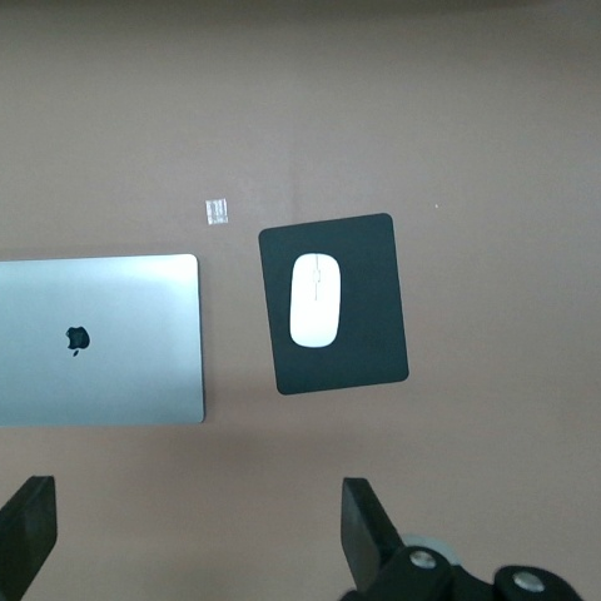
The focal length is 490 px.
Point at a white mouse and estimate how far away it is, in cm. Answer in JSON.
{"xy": [317, 272], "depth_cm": 59.4}
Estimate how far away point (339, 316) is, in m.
0.596
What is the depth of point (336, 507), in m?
0.612
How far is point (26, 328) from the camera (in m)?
0.610
